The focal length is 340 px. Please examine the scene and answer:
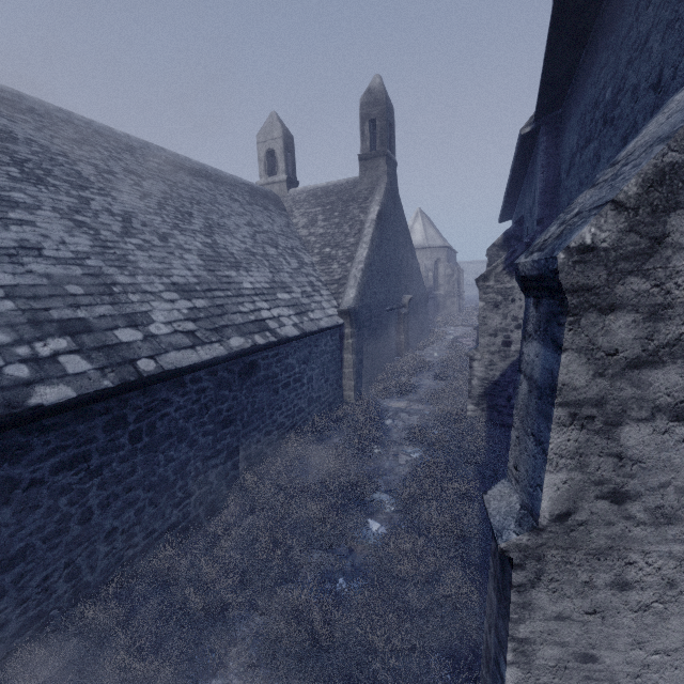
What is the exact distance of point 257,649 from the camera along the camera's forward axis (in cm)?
348

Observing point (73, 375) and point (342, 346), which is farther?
point (342, 346)

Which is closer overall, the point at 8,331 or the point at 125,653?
the point at 125,653

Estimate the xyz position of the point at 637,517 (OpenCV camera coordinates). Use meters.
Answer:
(1.88, 1.12, 2.18)

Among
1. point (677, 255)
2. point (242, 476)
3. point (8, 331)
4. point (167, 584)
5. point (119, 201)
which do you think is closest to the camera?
point (677, 255)

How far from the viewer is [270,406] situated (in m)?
7.55

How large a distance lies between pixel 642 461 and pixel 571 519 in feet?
1.87

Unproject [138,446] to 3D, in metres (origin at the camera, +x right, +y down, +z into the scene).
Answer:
(-2.82, 1.44, 4.73)

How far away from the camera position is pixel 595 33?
4.68 metres

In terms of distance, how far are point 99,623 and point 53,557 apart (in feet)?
2.92

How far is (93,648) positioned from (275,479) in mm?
3442

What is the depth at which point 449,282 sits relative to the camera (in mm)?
37688

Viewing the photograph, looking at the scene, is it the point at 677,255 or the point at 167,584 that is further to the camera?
the point at 167,584

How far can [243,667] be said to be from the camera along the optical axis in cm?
361

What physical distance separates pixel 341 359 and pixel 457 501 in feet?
20.0

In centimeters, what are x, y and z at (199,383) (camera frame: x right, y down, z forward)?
(-238, 69, 570)

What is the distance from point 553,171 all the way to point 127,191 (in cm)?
972

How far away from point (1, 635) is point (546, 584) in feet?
16.8

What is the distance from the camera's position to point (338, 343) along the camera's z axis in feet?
35.3

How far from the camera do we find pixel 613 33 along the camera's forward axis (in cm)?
393

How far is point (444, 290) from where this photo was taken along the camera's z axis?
3800 cm

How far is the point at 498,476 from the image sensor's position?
6.46m

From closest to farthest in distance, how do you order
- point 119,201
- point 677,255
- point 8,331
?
point 677,255
point 8,331
point 119,201
